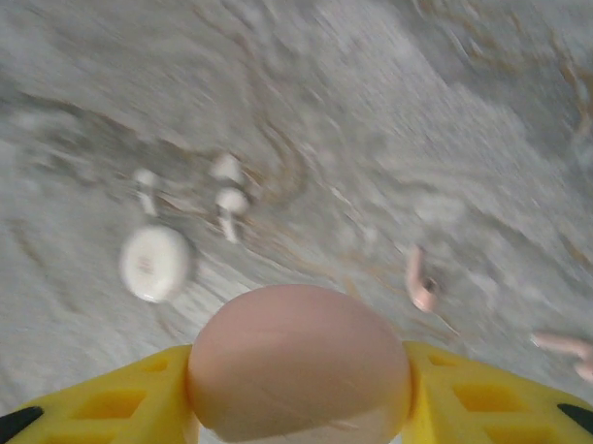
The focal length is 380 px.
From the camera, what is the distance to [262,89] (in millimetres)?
246

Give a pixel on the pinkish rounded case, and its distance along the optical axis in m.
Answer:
(298, 363), 0.070 m

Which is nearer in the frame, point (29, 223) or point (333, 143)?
point (333, 143)

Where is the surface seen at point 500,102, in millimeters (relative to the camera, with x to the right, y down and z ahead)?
(102, -60, 189)

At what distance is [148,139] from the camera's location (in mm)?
279

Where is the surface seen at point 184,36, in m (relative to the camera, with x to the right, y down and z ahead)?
(-0.083, -0.138, 0.278)

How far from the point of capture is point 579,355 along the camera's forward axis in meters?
0.164

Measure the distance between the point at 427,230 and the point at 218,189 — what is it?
13.3 cm

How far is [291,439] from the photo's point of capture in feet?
0.241

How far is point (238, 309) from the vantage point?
3.03 inches

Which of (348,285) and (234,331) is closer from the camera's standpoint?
(234,331)

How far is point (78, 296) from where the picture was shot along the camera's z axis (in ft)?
0.946

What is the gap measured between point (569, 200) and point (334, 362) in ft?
0.527

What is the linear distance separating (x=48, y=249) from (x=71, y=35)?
190 millimetres

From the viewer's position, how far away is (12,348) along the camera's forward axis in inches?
12.26

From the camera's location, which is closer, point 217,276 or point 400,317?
point 400,317

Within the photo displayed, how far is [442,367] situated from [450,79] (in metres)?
0.170

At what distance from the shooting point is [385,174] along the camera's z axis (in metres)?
0.207
